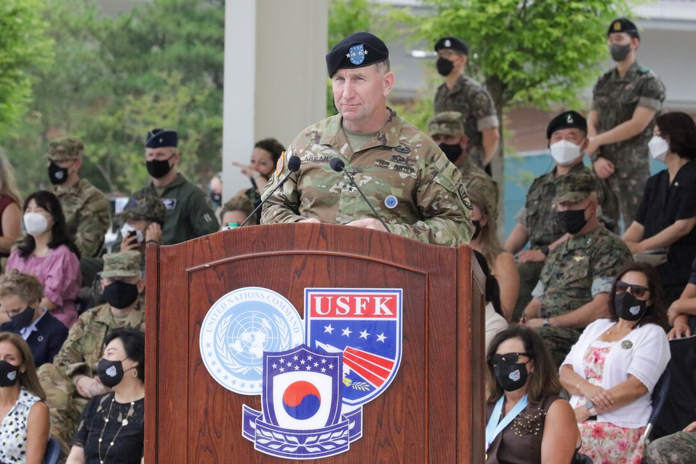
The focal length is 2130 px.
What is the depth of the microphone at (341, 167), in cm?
530.1
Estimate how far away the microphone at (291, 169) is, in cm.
554.7
